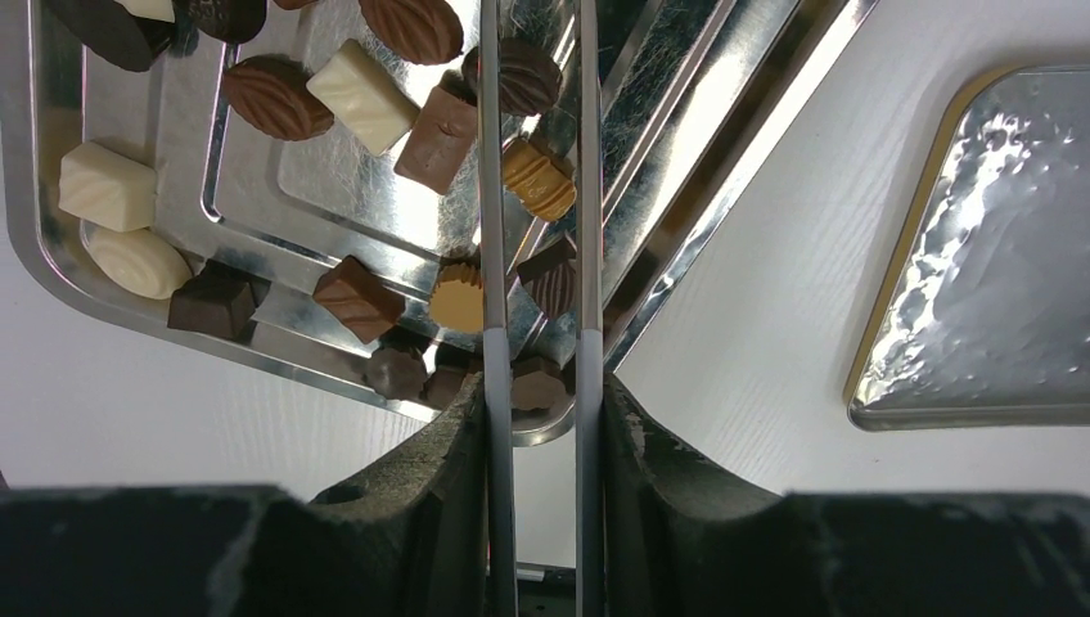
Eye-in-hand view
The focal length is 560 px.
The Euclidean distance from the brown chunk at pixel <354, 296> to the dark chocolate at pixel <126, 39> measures 113 mm.
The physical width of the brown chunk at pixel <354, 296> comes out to 24 mm.
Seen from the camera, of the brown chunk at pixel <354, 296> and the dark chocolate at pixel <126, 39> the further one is the brown chunk.
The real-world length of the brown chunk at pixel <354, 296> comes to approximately 35 mm.
